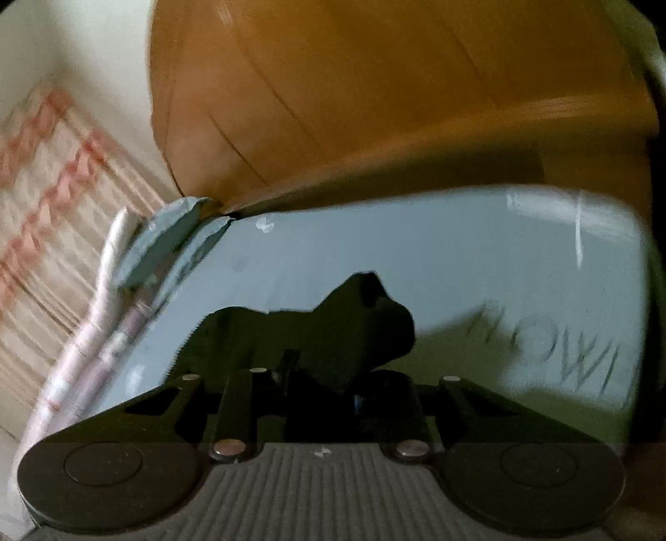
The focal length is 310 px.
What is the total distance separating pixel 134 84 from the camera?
1203mm

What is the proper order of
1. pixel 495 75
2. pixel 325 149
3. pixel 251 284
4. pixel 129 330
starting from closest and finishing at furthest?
pixel 495 75 < pixel 325 149 < pixel 251 284 < pixel 129 330

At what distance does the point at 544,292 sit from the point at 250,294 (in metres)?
0.39

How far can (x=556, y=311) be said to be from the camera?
136mm

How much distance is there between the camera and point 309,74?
29.5 cm

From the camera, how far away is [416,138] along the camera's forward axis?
9.92 inches

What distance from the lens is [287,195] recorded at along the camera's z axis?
55.1 centimetres

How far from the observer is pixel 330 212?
45.6 centimetres

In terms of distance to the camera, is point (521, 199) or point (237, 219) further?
point (237, 219)

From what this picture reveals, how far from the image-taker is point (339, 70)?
0.26 m

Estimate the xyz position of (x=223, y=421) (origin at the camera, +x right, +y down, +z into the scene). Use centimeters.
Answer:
(-2.3, 3.2, 6.5)

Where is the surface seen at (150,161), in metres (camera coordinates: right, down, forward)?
(-1.424, -1.013, 2.102)

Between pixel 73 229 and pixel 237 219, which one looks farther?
pixel 73 229

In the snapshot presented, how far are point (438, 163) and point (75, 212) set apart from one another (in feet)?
8.56

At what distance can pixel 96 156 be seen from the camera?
70.19 inches

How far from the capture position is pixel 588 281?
0.13 metres

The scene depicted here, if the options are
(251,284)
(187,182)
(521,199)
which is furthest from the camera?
(187,182)

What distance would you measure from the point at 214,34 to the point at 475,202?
47.6 cm

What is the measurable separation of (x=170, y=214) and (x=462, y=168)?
94.0cm

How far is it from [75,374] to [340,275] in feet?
3.63

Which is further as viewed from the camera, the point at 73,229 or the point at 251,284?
the point at 73,229

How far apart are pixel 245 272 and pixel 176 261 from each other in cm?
56.8

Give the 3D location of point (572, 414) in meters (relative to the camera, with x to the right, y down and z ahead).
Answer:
(0.114, 0.059, 0.099)
